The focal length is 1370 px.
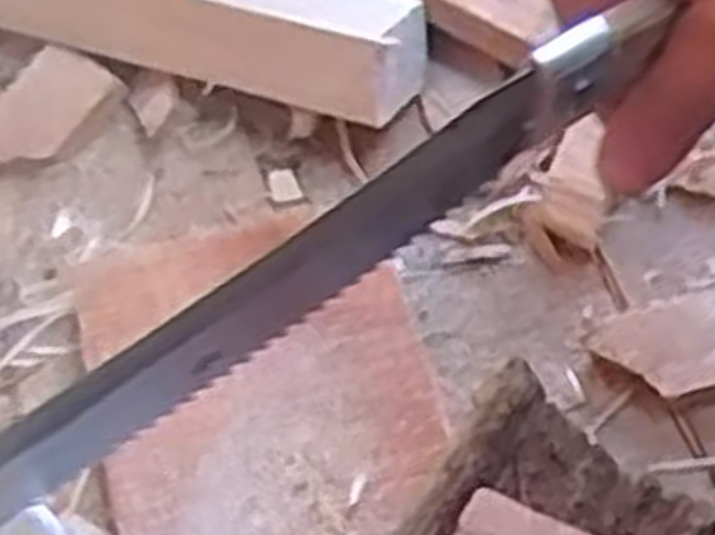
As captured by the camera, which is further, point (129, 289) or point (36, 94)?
point (36, 94)

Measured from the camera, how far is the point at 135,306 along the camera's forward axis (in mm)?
402

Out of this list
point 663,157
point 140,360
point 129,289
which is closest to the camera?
point 140,360

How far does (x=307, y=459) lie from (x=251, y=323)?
0.296 feet

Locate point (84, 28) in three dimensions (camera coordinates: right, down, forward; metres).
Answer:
(-0.091, -0.080, 0.463)

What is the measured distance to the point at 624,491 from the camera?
34.8cm

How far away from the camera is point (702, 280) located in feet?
1.381

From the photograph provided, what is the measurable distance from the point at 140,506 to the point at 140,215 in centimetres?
12.0

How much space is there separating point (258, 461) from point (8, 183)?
15.4 cm

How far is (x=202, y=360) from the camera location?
0.970ft

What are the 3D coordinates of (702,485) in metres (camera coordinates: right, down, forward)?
(0.097, 0.062, 0.382)

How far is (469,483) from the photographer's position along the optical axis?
1.057 feet

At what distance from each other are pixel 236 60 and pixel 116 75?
5.1 cm

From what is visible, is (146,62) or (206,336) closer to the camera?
(206,336)

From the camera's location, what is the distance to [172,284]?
16.05 inches

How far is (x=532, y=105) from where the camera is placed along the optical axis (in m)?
0.292

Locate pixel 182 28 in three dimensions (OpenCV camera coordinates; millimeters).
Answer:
(-57, -78, 449)

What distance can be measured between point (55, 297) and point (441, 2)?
0.521 feet

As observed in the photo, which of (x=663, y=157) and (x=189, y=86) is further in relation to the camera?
(x=189, y=86)

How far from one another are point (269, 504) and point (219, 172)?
138 mm

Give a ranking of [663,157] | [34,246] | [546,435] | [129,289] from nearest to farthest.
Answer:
1. [663,157]
2. [546,435]
3. [129,289]
4. [34,246]

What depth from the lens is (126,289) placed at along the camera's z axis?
0.406 meters

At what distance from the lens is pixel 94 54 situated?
1.548 feet
